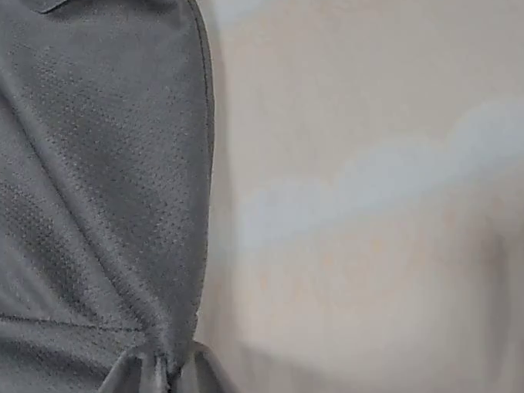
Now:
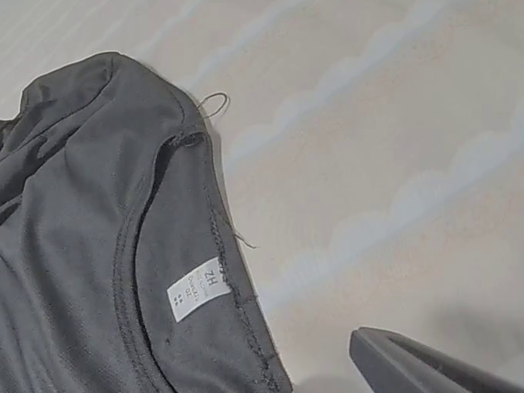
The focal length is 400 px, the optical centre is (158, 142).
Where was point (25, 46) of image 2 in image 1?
out of view
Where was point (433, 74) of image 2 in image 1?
out of view
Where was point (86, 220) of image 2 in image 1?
out of view
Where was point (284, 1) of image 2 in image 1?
out of view
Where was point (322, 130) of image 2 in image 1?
out of view
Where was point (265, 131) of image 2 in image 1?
out of view
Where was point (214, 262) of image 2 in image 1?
out of view
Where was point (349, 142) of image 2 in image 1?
out of view
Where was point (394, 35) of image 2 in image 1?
out of view
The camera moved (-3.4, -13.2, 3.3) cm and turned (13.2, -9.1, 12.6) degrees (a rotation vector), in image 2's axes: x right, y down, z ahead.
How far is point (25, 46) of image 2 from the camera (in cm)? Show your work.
Match in image 1: out of view, so can't triangulate
Depth by eye ~ 58.4 cm
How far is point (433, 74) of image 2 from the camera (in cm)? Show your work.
Match in image 1: out of view, so can't triangulate
Depth by eye ~ 15.7 cm
